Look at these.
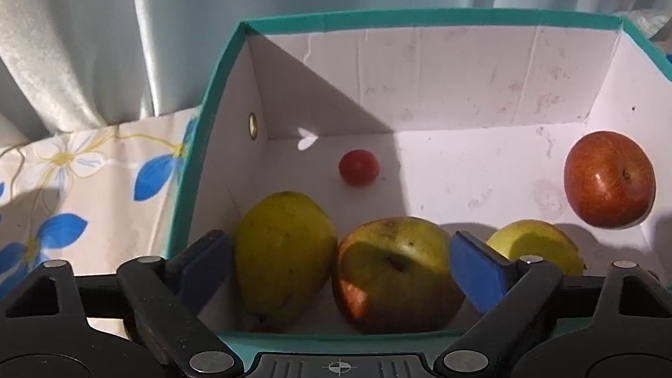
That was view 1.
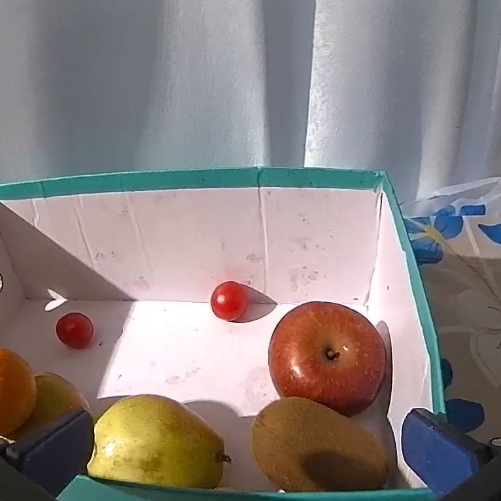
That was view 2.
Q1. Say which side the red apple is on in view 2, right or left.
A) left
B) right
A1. B

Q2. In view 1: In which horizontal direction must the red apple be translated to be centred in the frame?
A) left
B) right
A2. A

